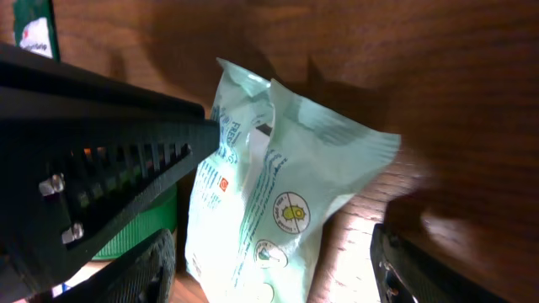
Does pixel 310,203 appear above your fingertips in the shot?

Yes

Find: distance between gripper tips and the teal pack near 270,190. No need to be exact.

21mm

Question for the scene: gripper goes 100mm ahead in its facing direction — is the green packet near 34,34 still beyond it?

Yes

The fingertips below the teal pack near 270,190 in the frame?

Yes

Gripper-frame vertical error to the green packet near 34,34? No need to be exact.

Up 64mm

